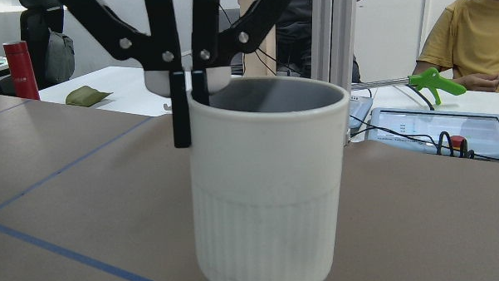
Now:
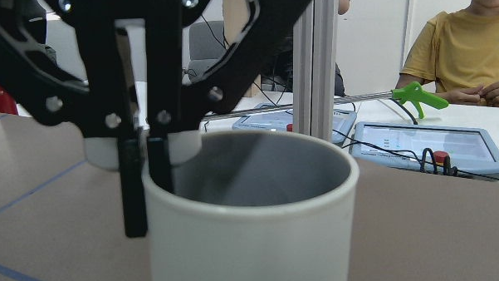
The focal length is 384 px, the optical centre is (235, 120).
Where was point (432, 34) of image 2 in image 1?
[450, 21]
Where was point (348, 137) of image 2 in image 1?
[364, 122]
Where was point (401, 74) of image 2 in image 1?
[418, 61]
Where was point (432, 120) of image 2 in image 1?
[449, 106]
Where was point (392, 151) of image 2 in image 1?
[408, 136]
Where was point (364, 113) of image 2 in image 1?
[380, 99]
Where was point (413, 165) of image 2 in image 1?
[430, 149]
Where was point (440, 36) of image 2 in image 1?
[458, 23]
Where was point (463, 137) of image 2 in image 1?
[481, 123]
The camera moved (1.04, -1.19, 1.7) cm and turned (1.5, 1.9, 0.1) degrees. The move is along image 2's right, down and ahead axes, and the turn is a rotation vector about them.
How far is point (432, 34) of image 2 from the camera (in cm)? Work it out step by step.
Match in image 1: (450, 21)
Lens distortion: small
With the camera's turn undone = (450, 21) rotated by (-1.5, -1.9, -0.1) degrees = (432, 33)
Parallax in y = 33 - 34 = -1 px, too small to triangulate
Estimated depth ≈ 148.0 cm
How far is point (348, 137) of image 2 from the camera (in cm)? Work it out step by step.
Match in image 1: (364, 122)
Lens distortion: small
With the camera's turn undone = (364, 122) rotated by (-1.5, -1.9, -0.1) degrees = (350, 132)
Parallax in y = 132 - 137 = -5 px, too small to triangulate
Estimated depth ≈ 91.9 cm
